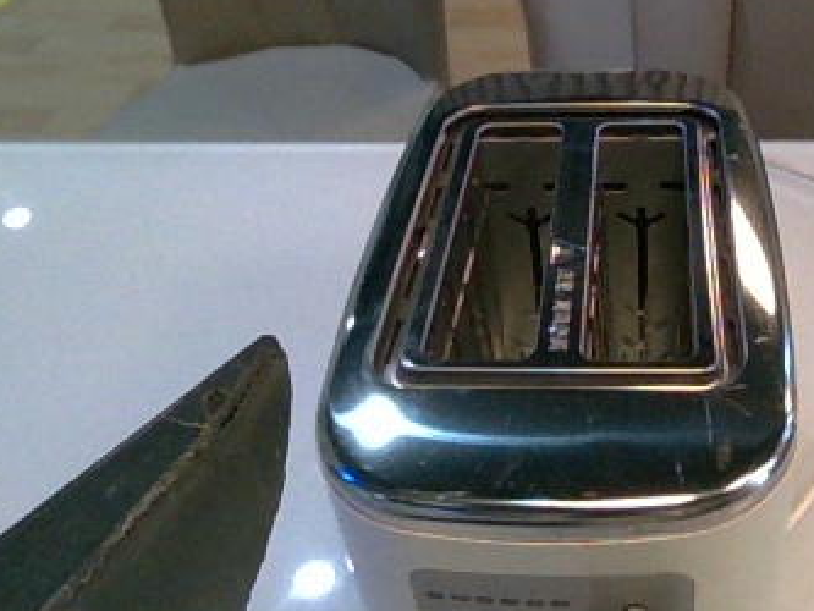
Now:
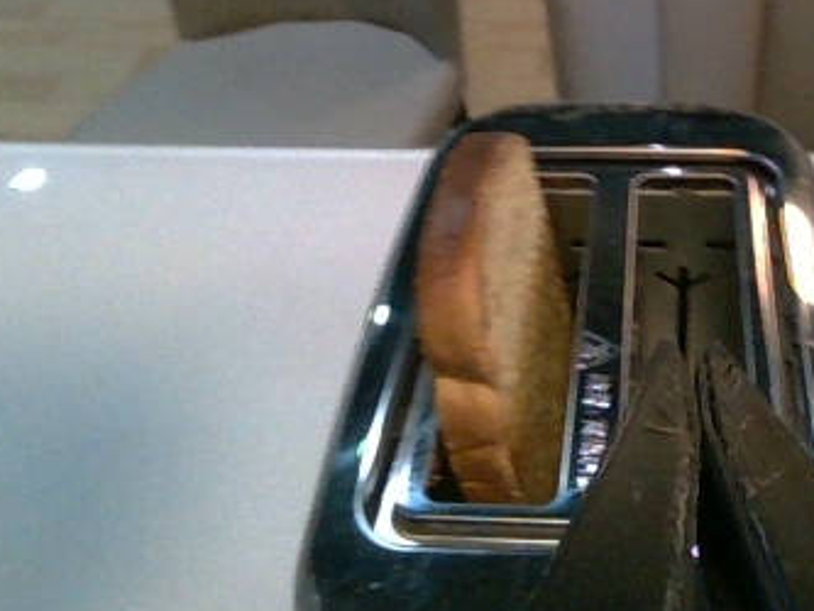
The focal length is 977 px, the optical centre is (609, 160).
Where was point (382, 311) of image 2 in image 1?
[383, 230]
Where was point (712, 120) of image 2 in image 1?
[663, 80]
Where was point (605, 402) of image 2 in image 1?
[571, 287]
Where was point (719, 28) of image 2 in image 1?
[690, 42]
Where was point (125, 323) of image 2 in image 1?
[142, 296]
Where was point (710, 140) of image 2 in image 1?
[661, 95]
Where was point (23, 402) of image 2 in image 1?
[50, 363]
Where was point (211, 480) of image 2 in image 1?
hidden
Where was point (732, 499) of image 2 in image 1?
on the gripper
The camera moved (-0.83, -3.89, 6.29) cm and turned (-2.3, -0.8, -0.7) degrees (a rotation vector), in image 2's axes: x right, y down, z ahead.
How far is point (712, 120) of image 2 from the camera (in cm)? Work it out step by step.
Match in image 1: (663, 80)
Lens distortion: small
Without the rotation = (663, 80) rotated by (2.3, 0.8, 0.7) degrees = (678, 41)
Disparity in y = 41 - 120 = -79 px
Pixels from centre = 41 - 160 = -119 px
Depth = (focal length * move down - pixels from centre * move ahead) / disparity = (977 * (-3.89) - (-119) * 6.29) / (-79) = (-3800.53 - (-748.51)) / (-79) = -3052.02 / (-79) = 38.6 cm
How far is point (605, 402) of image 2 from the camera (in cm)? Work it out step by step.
Match in image 1: (571, 287)
Lens distortion: small
Without the rotation = (571, 287) rotated by (2.3, 0.8, 0.7) degrees = (583, 247)
Disparity in y = 247 - 402 = -155 px
Pixels from centre = 247 - 160 = 87 px
Depth = (focal length * move down - pixels from centre * move ahead) / disparity = (977 * (-3.89) - 87 * 6.29) / (-155) = (-3800.53 - 547.23) / (-155) = -4347.76 / (-155) = 28.1 cm
